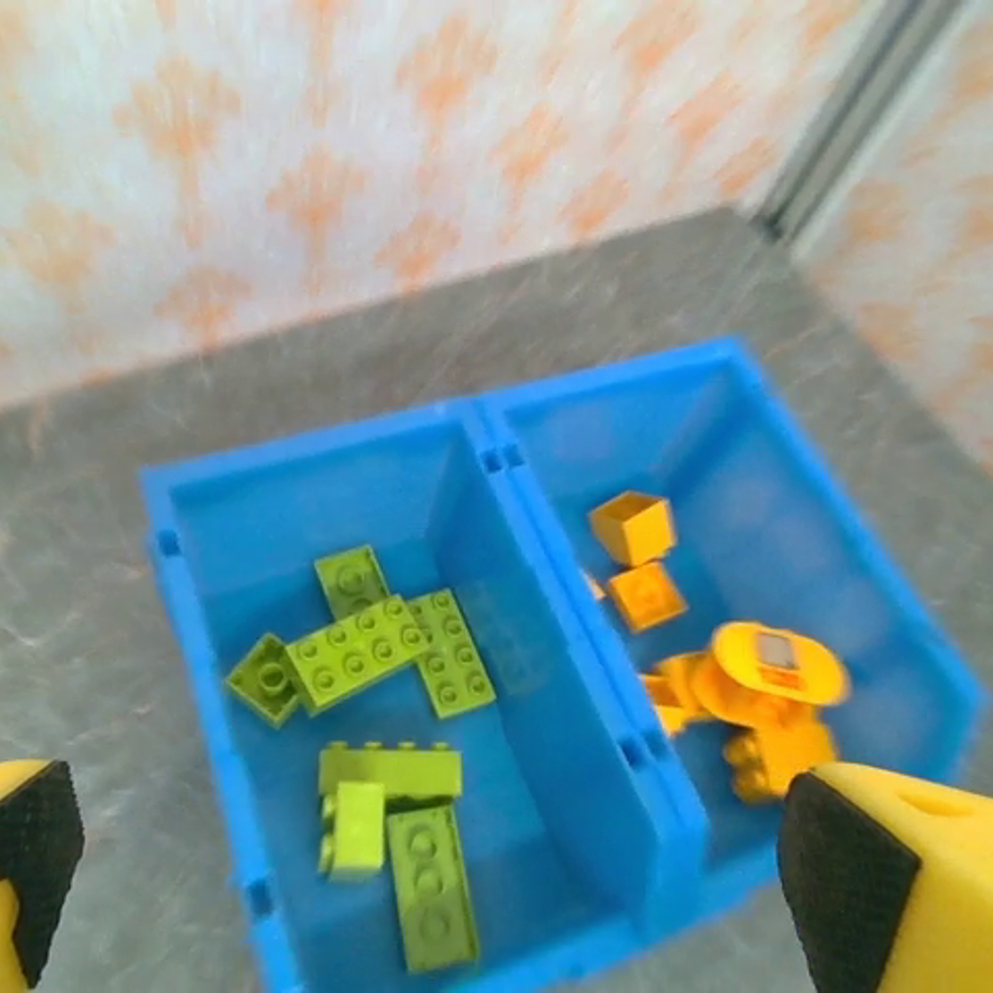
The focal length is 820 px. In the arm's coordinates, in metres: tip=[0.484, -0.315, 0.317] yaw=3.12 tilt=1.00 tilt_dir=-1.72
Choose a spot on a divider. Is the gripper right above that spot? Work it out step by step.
Divider: pixel (565, 621)
Going straight down, the gripper lands at: (309, 934)
Gap right in the picture: about 0.091 m
Gap up in the picture: about 0.109 m
Picture right, in the arm's axes = (cos(yaw), sin(yaw)) = (cos(3.12), sin(3.12)) = (-1.000, 0.022)
Picture up, in the arm's axes = (-sin(yaw), cos(yaw)) = (-0.022, -1.000)
Move = gap right * picture right + gap up * picture up = 0.091 * (-1.000, 0.022) + 0.109 * (-0.022, -1.000) = (-0.093, -0.107) m
Goal = tip + move = (0.484, -0.315) + (-0.093, -0.107) = (0.391, -0.422) m
Distance to move = sqrt((-0.093)^2 + (-0.107)^2) = 0.142 m
Lined up (within 0.02 m)? 0.142 >= 0.02, so no
